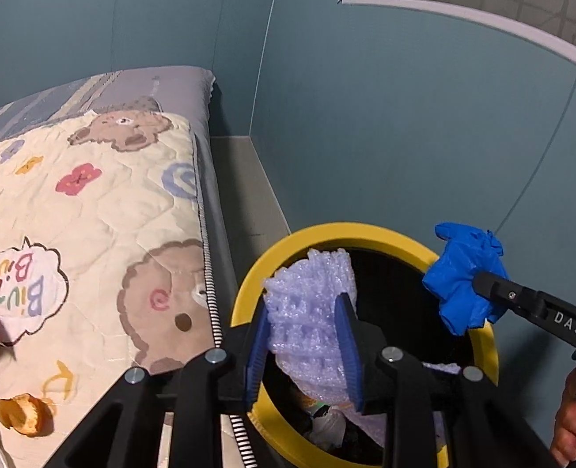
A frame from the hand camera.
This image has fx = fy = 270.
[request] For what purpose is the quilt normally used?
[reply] Covering a bed for warmth
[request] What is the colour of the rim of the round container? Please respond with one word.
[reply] Yellow
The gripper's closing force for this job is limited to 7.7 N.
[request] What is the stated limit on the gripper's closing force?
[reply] 7.7 N
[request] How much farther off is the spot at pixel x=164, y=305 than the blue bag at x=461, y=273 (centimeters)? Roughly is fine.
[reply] The spot at pixel x=164, y=305 sits deeper in the scene than the blue bag at x=461, y=273, by 5 centimeters.
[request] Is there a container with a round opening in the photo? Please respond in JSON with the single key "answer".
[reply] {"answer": "yes"}
